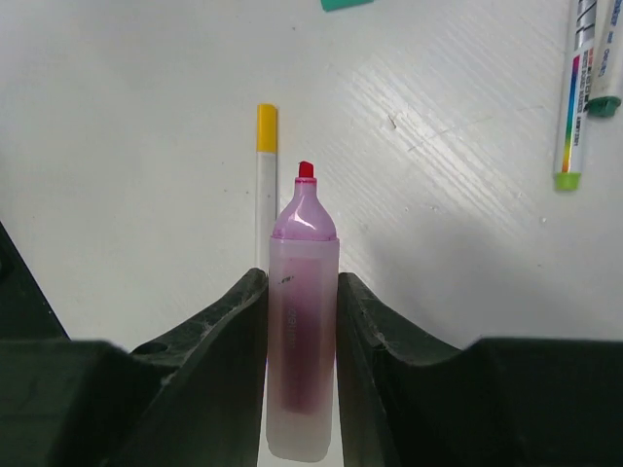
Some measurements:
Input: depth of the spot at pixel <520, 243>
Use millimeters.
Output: 195 mm.
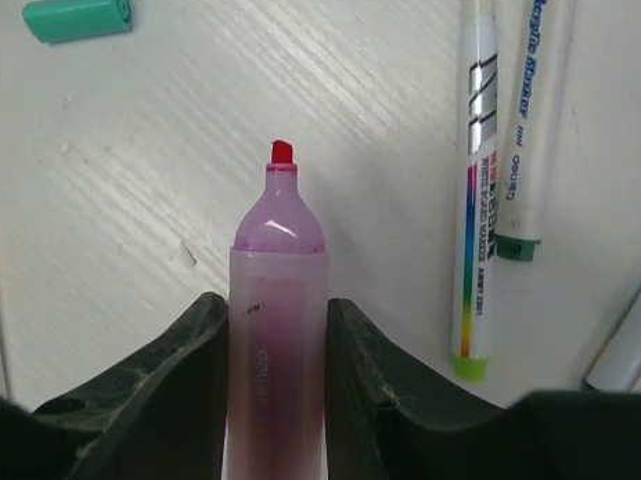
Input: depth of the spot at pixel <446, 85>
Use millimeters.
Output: 159 mm.
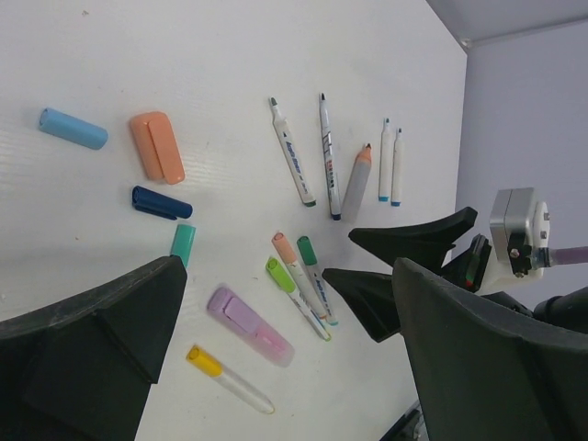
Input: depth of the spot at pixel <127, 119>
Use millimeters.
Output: 220 mm.
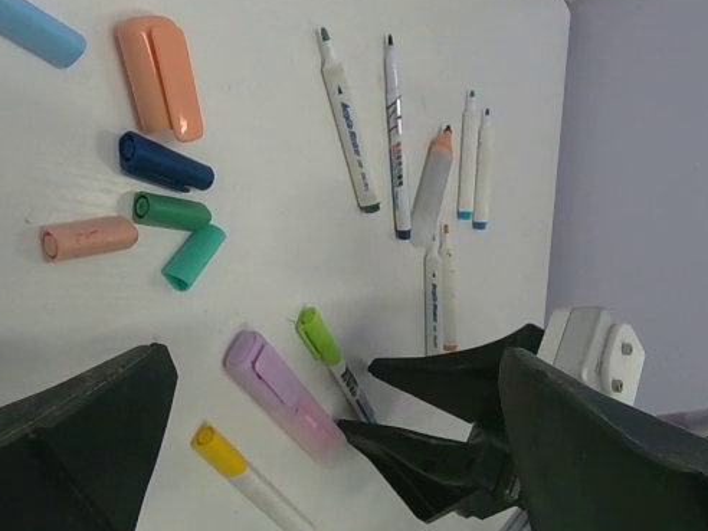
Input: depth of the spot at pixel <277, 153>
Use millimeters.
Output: 287 mm.
